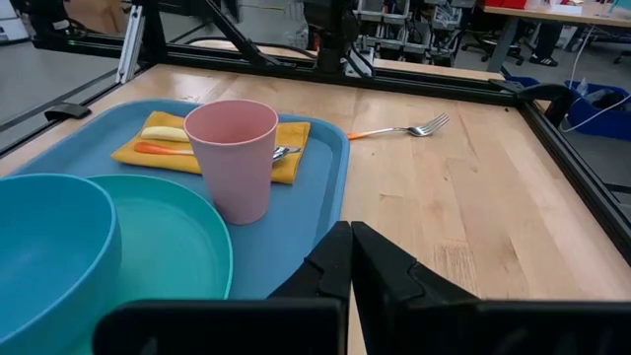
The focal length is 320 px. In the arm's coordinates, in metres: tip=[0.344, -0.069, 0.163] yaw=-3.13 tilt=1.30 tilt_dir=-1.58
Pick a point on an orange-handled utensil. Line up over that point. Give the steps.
Orange-handled utensil: pixel (162, 149)
Spot straight below the gripper: below the picture
Gap right in the picture ≈ -0.201 m
Gap up in the picture ≈ 0.277 m
Picture right, in the arm's axes = (cos(yaw), sin(yaw)) = (cos(-3.13), sin(-3.13)) = (-1.000, -0.012)
Picture up, in the arm's axes = (-sin(yaw), cos(yaw)) = (0.012, -1.000)
Move = gap right × picture right + gap up × picture up = -0.201 × (-1.000, -0.012) + 0.277 × (0.012, -1.000) = (0.204, -0.275) m
Target = tip + move = (0.344, -0.069) + (0.204, -0.275) = (0.548, -0.344) m
Distance to move = √(0.204² + (-0.275)²) = 0.342 m
Already lined up (within 0.02 m)? 0.342 ≥ 0.02, so no
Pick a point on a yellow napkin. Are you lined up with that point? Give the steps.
Yellow napkin: pixel (287, 171)
Spot straight below the gripper: below the picture
Gap right in the picture ≈ -0.037 m
Gap up in the picture ≈ 0.244 m
Picture right, in the arm's axes = (cos(yaw), sin(yaw)) = (cos(-3.13), sin(-3.13)) = (-1.000, -0.012)
Picture up, in the arm's axes = (-sin(yaw), cos(yaw)) = (0.012, -1.000)
Move = gap right × picture right + gap up × picture up = -0.037 × (-1.000, -0.012) + 0.244 × (0.012, -1.000) = (0.040, -0.244) m
Target = tip + move = (0.344, -0.069) + (0.040, -0.244) = (0.384, -0.313) m
Distance to move = √(0.040² + (-0.244)²) = 0.247 m
Lined up (within 0.02 m)? 0.247 ≥ 0.02, so no
